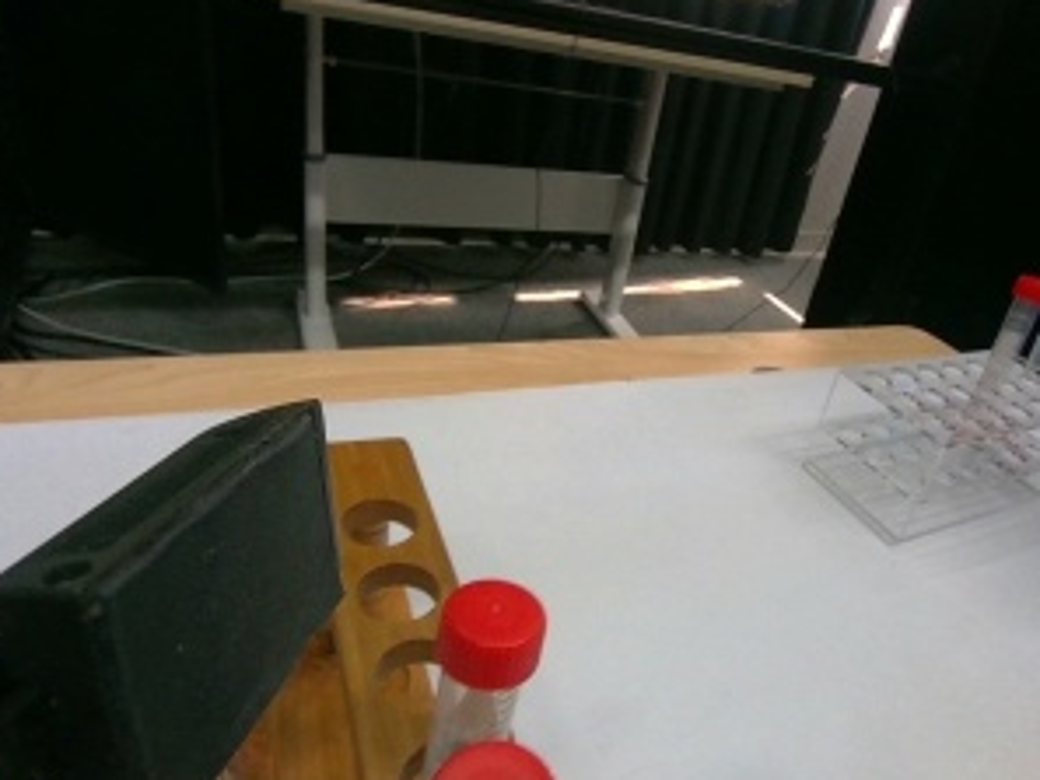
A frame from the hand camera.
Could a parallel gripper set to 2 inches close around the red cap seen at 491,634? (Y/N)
Y

